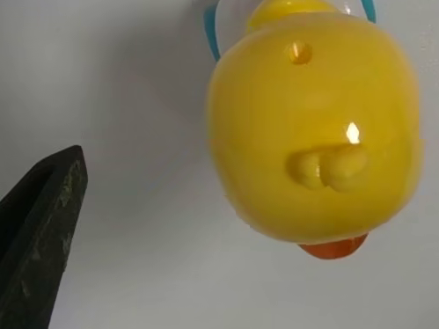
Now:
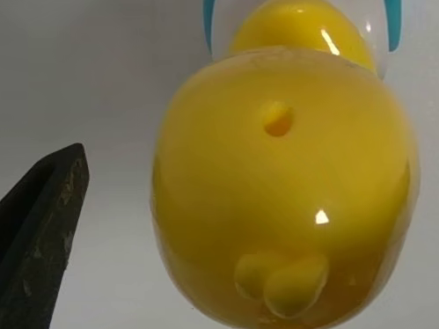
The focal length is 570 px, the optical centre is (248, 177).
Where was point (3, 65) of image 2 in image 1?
[43, 133]
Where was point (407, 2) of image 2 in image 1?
out of view
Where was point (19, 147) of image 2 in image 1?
hidden
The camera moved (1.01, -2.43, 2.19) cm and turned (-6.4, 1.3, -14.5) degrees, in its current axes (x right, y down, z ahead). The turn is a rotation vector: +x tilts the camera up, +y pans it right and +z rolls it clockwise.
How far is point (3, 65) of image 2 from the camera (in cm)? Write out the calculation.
In image 1: (43, 133)
Lens distortion: small
Without the rotation = (43, 133) rotated by (6.4, -1.3, 14.5) degrees = (50, 15)
Shift in y = 15 − 65 = -50 px
Pixels from centre = 15 − 177 = -162 px
Depth = (focal length × move down − pixels from centre × move ahead) ÷ shift = (570 × (-2.43) − (-162) × 2.19) ÷ (-50) = (-1385.1 − (-354.78)) ÷ (-50) = -1030.32 ÷ (-50) = 20.6 cm
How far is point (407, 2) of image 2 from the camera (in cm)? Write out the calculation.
In image 1: out of view, so can't triangulate
Depth ≈ 17.9 cm
